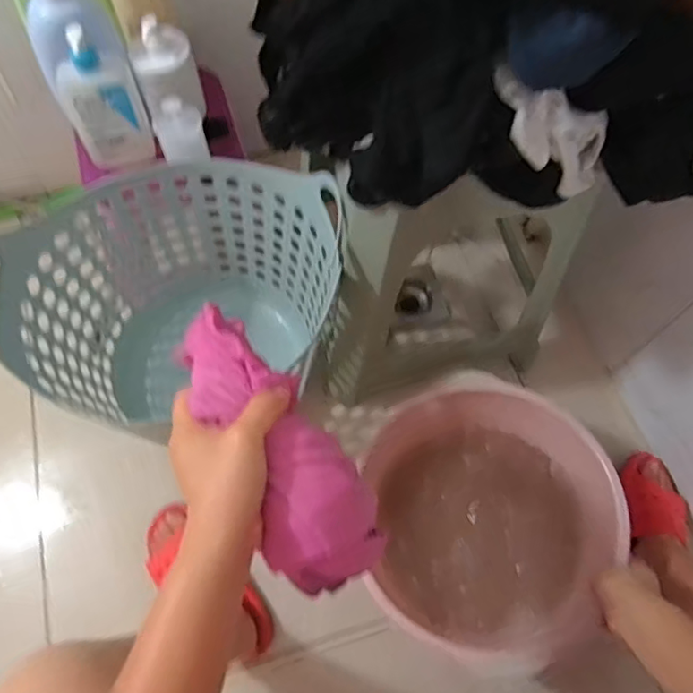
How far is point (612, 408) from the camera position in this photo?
1.016 m

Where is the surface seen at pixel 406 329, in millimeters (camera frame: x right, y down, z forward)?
(112, -31, 1054)

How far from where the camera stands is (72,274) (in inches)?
31.38

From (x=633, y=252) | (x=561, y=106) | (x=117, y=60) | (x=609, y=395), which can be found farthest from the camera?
(x=609, y=395)

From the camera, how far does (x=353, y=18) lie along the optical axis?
0.441 m

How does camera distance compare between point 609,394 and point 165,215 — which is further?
point 609,394

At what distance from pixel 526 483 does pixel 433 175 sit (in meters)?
0.561

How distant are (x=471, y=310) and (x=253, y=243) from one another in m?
0.421

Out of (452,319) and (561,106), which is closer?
(561,106)

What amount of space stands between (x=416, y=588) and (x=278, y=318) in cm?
50.3

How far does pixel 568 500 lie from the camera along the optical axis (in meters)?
0.825

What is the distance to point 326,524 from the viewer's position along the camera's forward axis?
38.0 centimetres

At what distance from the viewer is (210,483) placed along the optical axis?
357mm

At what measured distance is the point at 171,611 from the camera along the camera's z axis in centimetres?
32.7

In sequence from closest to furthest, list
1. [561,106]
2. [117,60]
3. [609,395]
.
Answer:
[561,106]
[117,60]
[609,395]

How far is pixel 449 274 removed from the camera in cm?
110.8

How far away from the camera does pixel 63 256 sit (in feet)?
2.517

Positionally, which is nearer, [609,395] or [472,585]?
[472,585]

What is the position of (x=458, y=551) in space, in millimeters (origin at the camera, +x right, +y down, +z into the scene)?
(165, 301, 821)

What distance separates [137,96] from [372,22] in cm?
46.6

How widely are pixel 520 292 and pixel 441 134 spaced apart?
23.50 inches

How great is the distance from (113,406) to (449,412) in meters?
0.517

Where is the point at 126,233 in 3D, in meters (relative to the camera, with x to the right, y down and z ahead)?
(-0.334, -0.172, 0.852)
